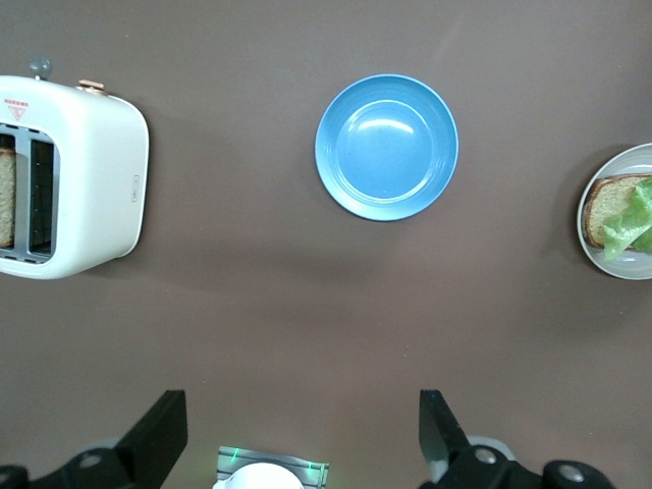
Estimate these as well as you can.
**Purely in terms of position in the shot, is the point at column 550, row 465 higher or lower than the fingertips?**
lower

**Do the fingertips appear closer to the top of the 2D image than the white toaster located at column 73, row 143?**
no

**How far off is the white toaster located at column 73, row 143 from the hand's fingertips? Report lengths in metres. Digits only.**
0.412

